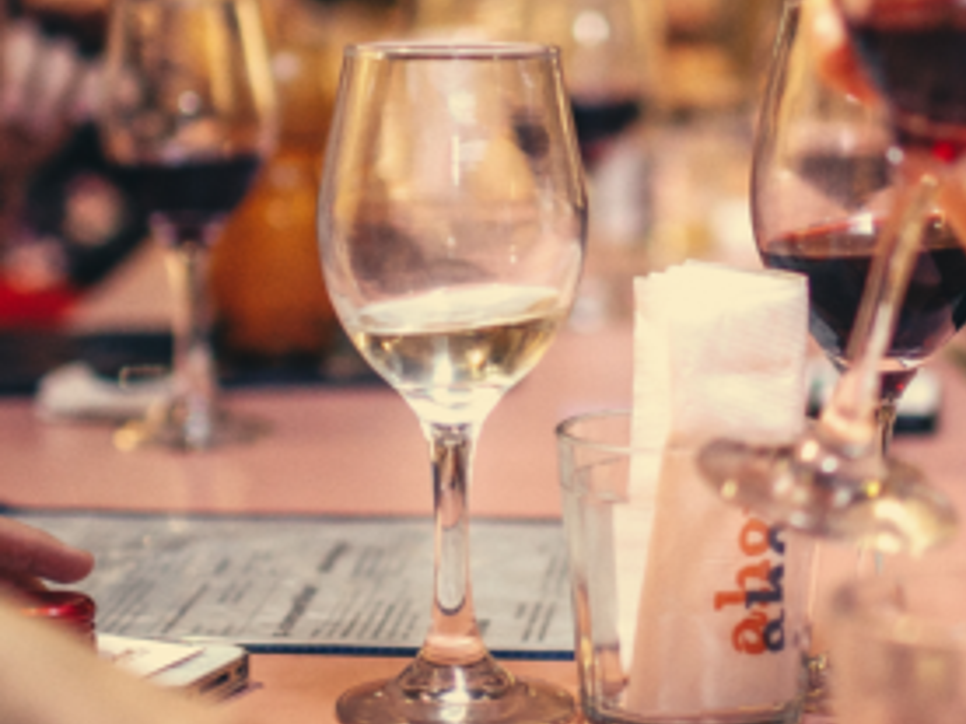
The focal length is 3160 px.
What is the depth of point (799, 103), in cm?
91.8
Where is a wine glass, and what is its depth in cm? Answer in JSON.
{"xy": [841, 229], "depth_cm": 90.1}
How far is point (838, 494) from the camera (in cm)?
72.7
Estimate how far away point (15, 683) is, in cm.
60.1
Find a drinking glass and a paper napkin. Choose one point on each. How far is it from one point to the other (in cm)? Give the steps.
Drinking glass: pixel (453, 316), depth ≈ 82.1 cm
Paper napkin: pixel (677, 512), depth ≈ 79.2 cm
Offset across the image ≈ 7.5 cm
Depth offset = 82.1 - 79.2 = 2.9 cm
Straight-line distance = √(offset across the image² + depth offset²) = √(7.5² + 2.9²) = 8.0 cm
